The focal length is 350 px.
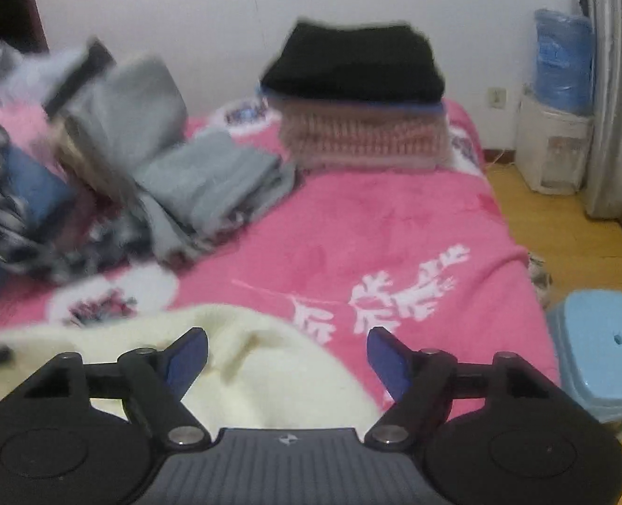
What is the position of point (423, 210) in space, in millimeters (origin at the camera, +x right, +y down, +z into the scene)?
(132, -49, 393)

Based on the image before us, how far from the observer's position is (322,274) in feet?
1.11

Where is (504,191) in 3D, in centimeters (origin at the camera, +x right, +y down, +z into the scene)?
(80.8, -24.9, 128.1)

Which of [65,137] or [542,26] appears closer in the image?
[65,137]

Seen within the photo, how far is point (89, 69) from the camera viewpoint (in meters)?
0.39

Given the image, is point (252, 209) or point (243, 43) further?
point (243, 43)

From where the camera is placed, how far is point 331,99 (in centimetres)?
41.6

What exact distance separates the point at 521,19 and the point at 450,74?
42.1 cm

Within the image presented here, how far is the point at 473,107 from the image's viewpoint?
131.7 cm

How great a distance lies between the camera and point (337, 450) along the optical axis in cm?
5.5

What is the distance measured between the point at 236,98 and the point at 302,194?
1.26 meters

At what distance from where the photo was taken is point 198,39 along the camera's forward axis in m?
1.31

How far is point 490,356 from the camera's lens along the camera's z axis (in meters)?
0.25

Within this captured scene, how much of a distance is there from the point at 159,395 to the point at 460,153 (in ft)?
1.80

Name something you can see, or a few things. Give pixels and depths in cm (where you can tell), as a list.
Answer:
- hot-pink fleece blanket (385, 220): 38.8 cm
- pale-blue plastic stool (606, 342)

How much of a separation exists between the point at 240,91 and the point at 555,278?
1.48 m

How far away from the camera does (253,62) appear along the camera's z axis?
1366 mm

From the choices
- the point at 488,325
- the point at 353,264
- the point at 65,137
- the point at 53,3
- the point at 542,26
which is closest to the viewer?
the point at 488,325
